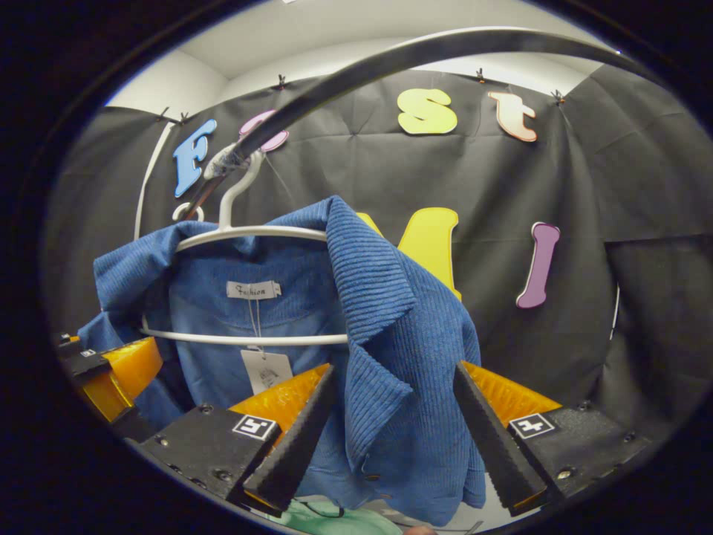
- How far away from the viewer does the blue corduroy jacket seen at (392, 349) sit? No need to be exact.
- 14 centimetres from the camera.
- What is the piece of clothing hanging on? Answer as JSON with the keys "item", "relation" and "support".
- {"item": "blue jacket", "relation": "on", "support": "white hanger"}
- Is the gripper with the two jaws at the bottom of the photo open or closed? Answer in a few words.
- It is open
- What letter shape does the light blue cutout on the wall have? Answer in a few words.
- The letter F
